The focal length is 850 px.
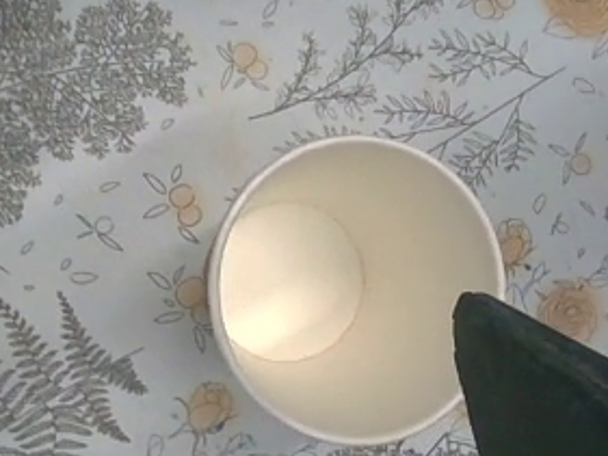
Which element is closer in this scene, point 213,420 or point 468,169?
point 213,420

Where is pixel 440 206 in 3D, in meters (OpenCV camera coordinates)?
(0.041, -0.007, 0.267)

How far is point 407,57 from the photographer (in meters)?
0.351

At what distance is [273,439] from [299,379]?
0.126 ft

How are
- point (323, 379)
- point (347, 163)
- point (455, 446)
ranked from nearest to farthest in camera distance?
point (347, 163), point (323, 379), point (455, 446)

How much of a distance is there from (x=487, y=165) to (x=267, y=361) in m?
0.123

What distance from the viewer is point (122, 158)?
0.317m

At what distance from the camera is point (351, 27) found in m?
0.345

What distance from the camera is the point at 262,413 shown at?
0.328m

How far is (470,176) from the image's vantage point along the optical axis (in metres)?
0.356

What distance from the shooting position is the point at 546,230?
36.4 centimetres

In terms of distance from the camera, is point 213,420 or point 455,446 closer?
point 213,420

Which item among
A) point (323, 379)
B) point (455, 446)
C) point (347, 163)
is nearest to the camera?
point (347, 163)

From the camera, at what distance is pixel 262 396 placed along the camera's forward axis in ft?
0.780

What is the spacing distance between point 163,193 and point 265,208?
0.130ft

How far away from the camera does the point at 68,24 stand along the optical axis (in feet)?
1.029

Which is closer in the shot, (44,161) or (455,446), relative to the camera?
(44,161)

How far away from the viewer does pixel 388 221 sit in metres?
0.298

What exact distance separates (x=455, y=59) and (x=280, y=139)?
82 mm

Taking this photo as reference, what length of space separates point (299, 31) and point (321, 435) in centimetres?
16.9

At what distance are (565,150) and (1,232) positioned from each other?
232 mm

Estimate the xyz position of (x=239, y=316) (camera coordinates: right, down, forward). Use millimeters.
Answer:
(-25, 34, 326)

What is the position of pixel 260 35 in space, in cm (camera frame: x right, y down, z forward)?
(-1.8, -7.6, 33.4)
